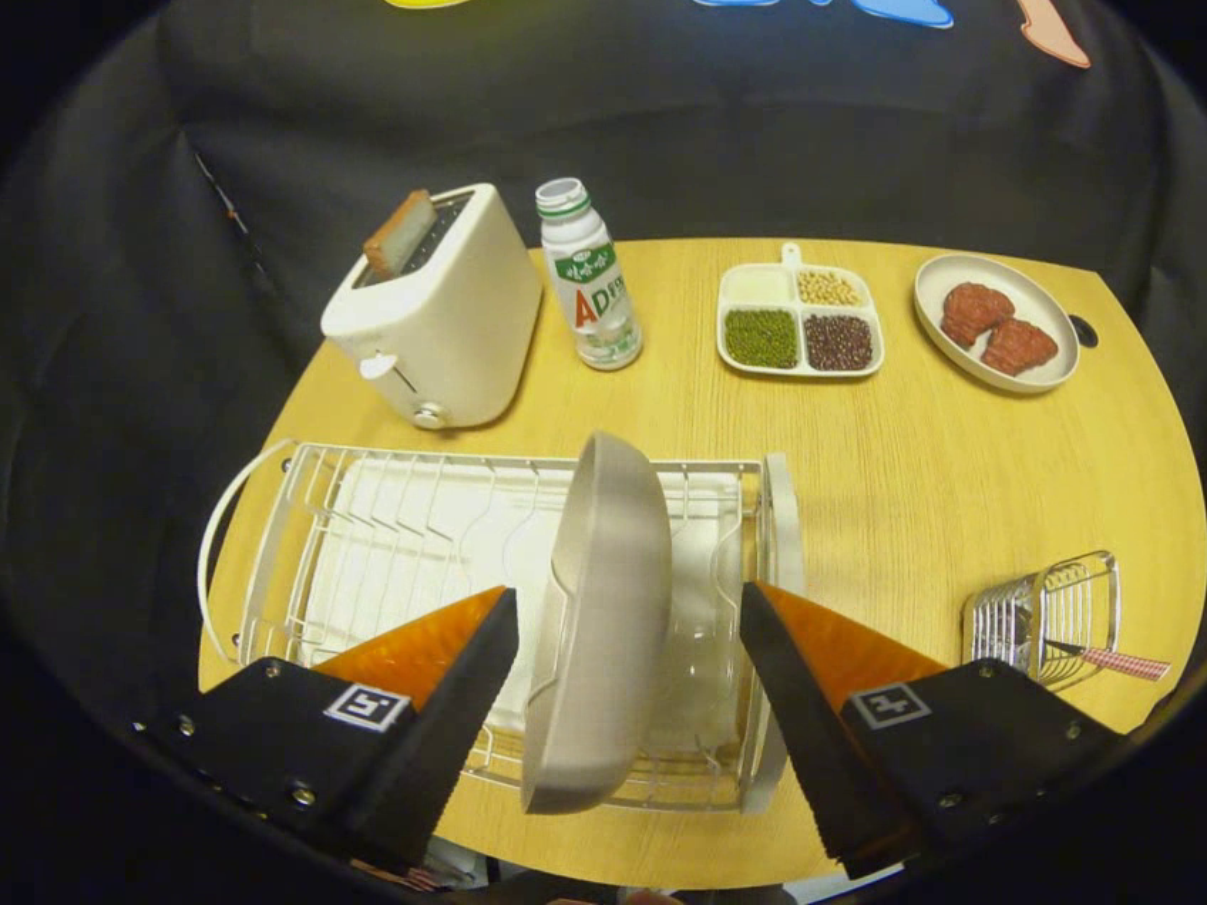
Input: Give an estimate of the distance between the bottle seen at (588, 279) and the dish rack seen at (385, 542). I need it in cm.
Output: 30.2 cm.
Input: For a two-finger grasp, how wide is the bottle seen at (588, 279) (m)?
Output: 0.054 m.
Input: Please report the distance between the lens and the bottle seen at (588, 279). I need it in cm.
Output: 33.5 cm.
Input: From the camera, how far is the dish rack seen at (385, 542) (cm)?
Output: 34.4 cm.
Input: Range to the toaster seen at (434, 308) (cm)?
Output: 30.0 cm.
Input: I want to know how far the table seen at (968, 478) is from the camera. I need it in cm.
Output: 31.3 cm.
